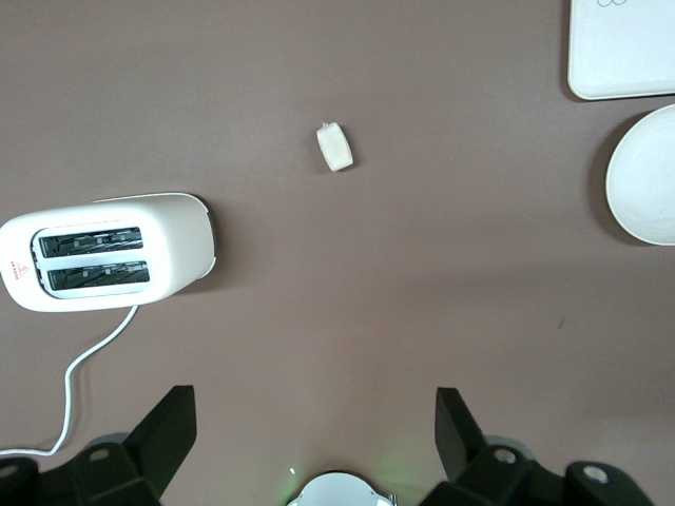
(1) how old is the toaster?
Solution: can't tell from the photo
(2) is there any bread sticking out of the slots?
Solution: no, they look empty
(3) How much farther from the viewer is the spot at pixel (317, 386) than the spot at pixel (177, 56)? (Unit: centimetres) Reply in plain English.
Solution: From the viewpoint, the spot at pixel (317, 386) is farther than the spot at pixel (177, 56) by approximately 9.4 cm.
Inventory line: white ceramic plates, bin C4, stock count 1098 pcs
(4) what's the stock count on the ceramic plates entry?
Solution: The stock count is 1098 pcs.
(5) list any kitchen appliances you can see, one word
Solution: toaster
